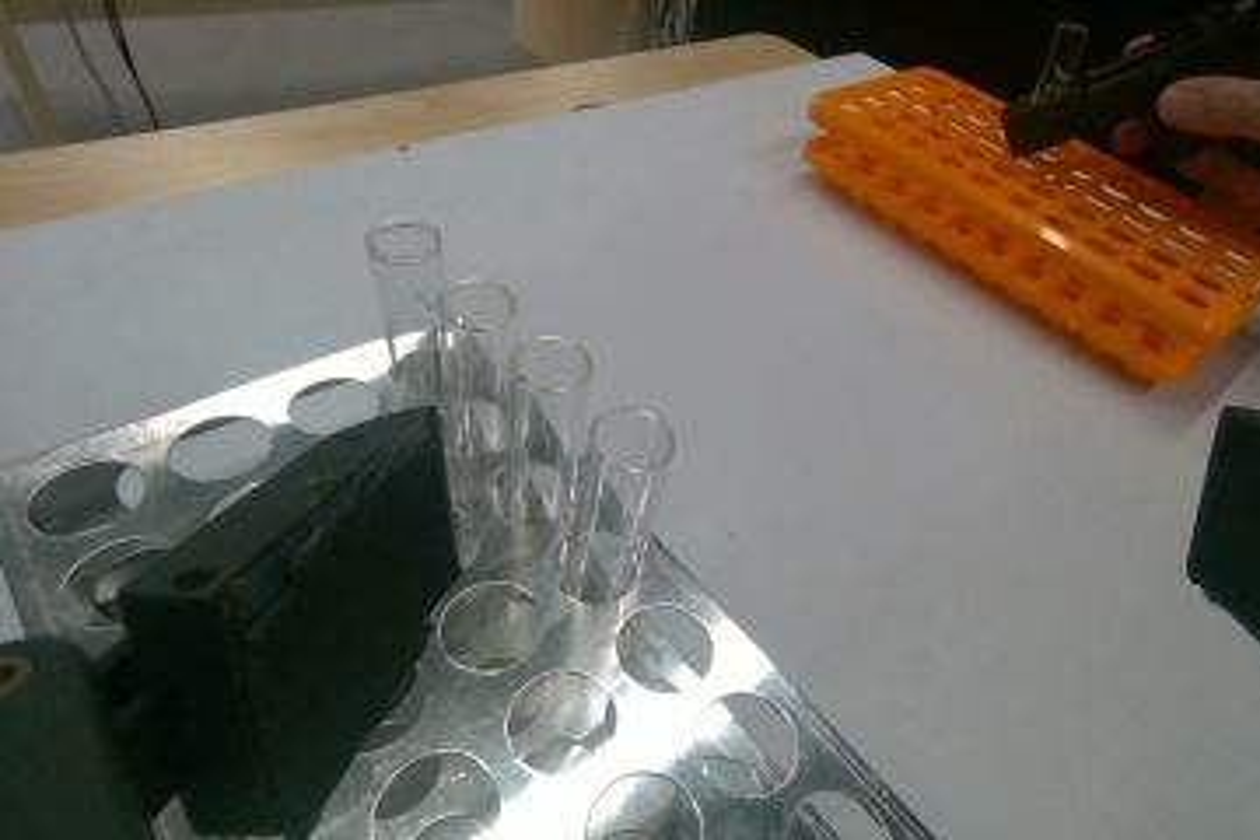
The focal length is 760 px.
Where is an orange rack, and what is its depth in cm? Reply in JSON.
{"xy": [1090, 239], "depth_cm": 35.8}
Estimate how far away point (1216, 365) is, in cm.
38.6
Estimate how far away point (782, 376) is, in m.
0.32
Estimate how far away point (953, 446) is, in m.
0.31
